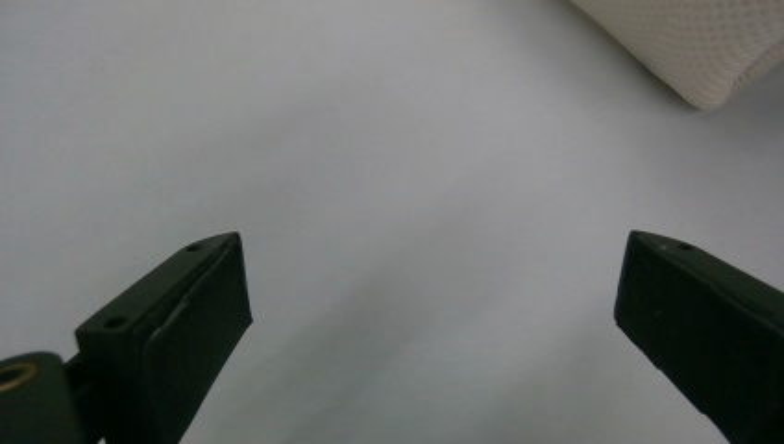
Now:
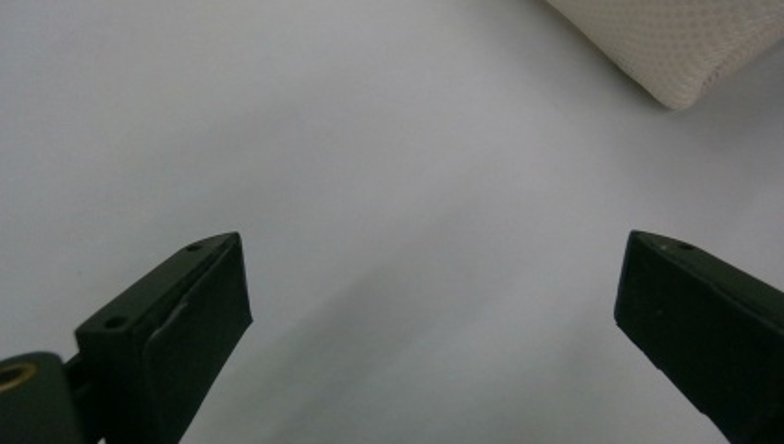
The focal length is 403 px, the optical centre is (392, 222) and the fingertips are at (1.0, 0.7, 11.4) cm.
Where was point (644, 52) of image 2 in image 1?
[673, 53]
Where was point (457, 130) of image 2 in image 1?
[476, 130]
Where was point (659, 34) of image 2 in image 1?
[688, 36]
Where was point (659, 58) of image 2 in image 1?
[688, 59]
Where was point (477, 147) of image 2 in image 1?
[496, 146]
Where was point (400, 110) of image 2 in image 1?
[417, 110]
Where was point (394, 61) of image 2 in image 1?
[413, 64]
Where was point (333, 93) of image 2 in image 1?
[350, 95]
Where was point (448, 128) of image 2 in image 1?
[466, 128]
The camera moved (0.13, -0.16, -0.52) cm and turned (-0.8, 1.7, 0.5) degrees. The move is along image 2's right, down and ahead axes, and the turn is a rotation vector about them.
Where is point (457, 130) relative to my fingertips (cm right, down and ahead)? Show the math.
In image 1: (476, 130)
Lens distortion: small
Without the rotation = (476, 130) rotated by (0.8, -1.7, -0.5) degrees = (463, 124)
Disparity in x = 463 - 457 = 6 px, too small to triangulate
Estimated depth ≈ 18.5 cm
Right of the camera = (x - centre x) * depth / focal length = (457 - 392) * 18.5 / 403 = 3.0 cm
Down from the camera = (y - centre y) * depth / focal length = (130 - 222) * 18.5 / 403 = -4.2 cm
From the fingertips = (right, down, depth) - fingertips = (3.0, -4.2, 18.5) - (1.0, 0.7, 11.4) = (2.0, -4.9, 7.1) cm
If I closed now, would that point be between the fingertips? no
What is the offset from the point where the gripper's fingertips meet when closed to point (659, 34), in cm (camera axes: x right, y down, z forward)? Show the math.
In image 1: (688, 36)
Lens distortion: small
Without the rotation = (688, 36) rotated by (0.8, -1.7, -0.5) degrees = (670, 31)
Disparity in x = 670 - 659 = 11 px
Pixels from centre = 670 - 392 = 278 px
Depth = (focal length * move right - pixels from centre * move ahead) / disparity = (403 * 0.13 - 278 * (-0.52)) / 11 = (52.39 - (-144.56)) / 11 = 196.95 / 11 = 17.9 cm
Right of the camera ≈ 12.0 cm
Down from the camera ≈ -8.5 cm
From the fingertips = (right, down, depth) - fingertips = (12.0, -8.5, 17.9) - (1.0, 0.7, 11.4) = (11.0, -9.2, 6.5) cm
If I closed now, would that point be between the fingertips? no
